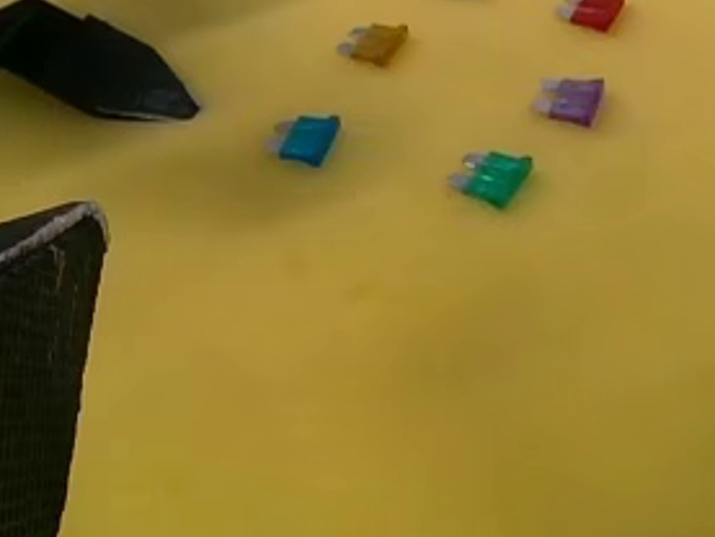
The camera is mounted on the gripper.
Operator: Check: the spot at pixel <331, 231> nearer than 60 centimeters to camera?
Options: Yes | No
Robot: Yes
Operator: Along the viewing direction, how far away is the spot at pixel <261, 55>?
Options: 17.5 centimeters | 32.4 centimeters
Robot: 32.4 centimeters
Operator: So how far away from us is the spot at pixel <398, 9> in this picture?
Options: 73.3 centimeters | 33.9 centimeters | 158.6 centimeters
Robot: 33.9 centimeters
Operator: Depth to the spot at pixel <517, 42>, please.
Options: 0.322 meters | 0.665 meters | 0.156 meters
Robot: 0.322 meters
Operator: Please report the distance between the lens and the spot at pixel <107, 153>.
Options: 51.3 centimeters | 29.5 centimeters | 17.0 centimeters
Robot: 29.5 centimeters
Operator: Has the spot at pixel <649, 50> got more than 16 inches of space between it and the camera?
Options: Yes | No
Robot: No
